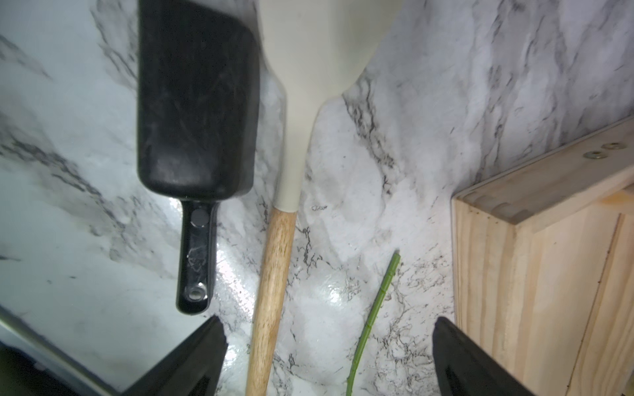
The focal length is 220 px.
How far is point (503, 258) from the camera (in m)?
0.15
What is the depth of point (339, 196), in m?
0.15
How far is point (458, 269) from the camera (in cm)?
20.0
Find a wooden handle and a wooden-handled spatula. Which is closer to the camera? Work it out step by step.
Wooden handle: at (280, 233), depth ≈ 12.9 cm
Wooden-handled spatula: at (322, 37), depth ≈ 10.4 cm
Depths: 10.4 < 12.9
Answer: wooden-handled spatula
